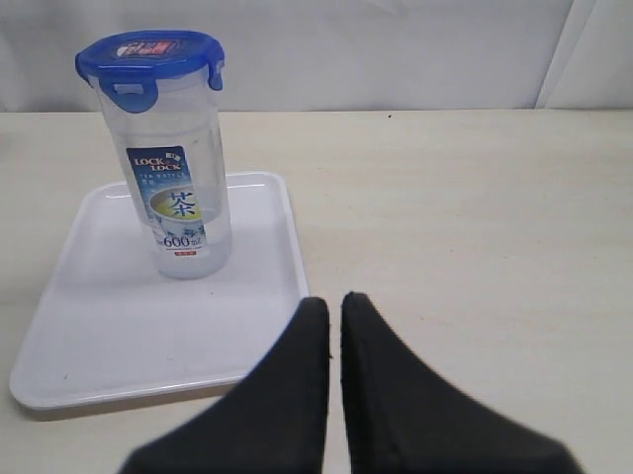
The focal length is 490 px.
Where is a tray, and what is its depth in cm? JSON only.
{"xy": [120, 337], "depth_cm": 36.1}
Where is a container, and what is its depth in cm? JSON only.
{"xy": [179, 189], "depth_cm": 34.0}
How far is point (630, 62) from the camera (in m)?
0.632
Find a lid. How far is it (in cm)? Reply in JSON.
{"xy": [149, 54], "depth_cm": 28.8}
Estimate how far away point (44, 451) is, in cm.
29.2
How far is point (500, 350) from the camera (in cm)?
35.3
